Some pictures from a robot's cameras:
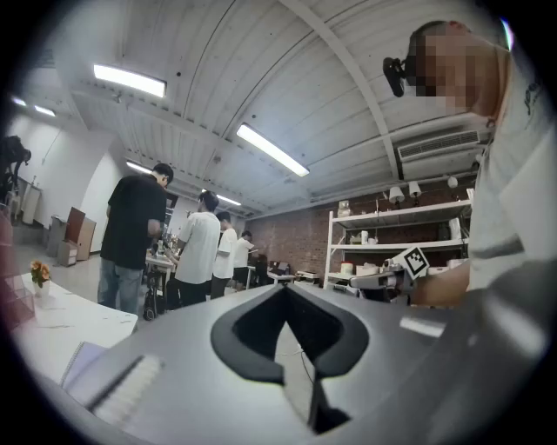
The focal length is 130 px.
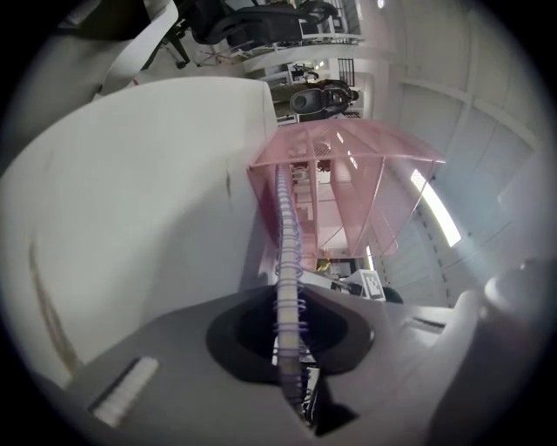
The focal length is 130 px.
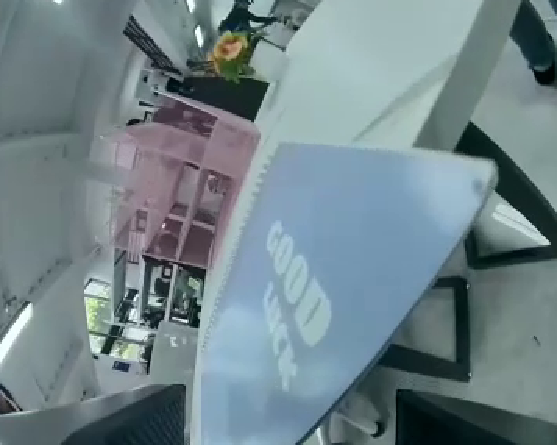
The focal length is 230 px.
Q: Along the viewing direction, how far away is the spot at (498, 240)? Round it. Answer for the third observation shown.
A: about 58 centimetres
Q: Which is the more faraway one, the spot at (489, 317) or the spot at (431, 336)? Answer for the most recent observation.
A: the spot at (431, 336)
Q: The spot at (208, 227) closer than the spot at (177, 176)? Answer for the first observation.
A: yes
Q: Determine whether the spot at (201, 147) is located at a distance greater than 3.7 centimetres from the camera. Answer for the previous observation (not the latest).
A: yes
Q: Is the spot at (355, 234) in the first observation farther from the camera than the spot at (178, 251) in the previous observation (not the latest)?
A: yes
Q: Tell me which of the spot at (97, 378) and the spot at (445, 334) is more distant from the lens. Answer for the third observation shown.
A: the spot at (97, 378)
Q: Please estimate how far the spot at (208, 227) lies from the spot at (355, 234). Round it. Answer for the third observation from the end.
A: about 236 centimetres
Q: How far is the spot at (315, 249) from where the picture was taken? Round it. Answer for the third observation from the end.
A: about 288 centimetres
